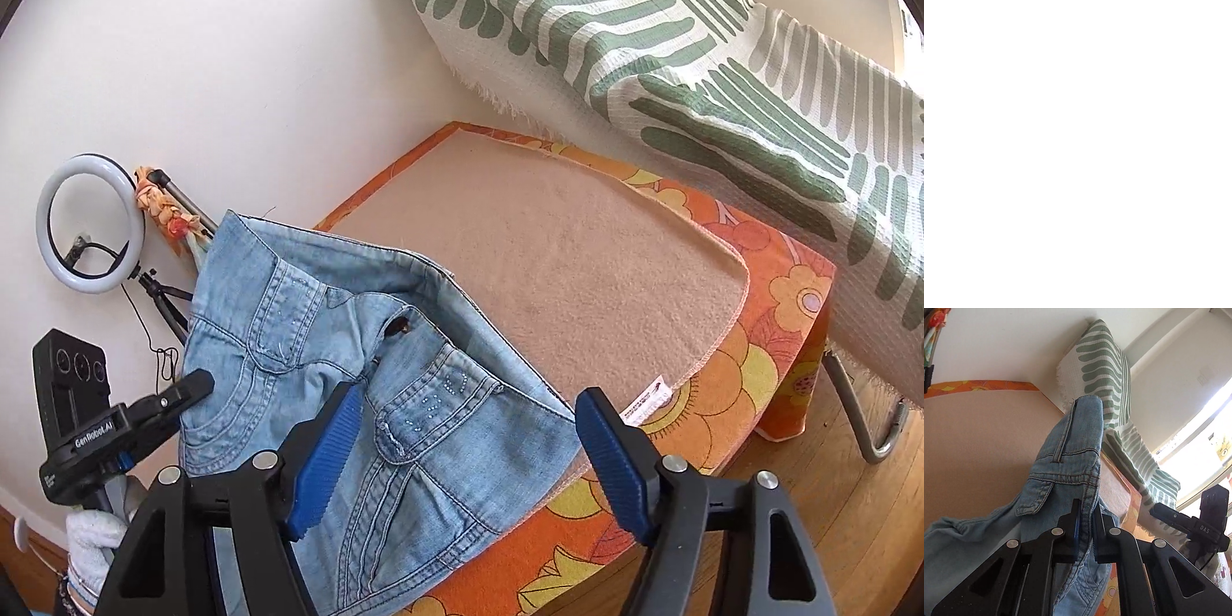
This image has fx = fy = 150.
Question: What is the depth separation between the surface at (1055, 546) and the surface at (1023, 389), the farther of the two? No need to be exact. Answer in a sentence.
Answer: From the camera, the surface at (1023, 389) is more distant than the surface at (1055, 546) by 355mm.

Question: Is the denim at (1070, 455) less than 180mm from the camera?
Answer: yep

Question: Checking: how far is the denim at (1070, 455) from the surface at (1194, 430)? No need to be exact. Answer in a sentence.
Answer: The Euclidean distance from the denim at (1070, 455) to the surface at (1194, 430) measures 1422mm.

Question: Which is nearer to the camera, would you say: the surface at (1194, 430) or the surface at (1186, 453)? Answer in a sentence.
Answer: Of the surface at (1194, 430) and the surface at (1186, 453), the shallower in depth is the surface at (1194, 430).

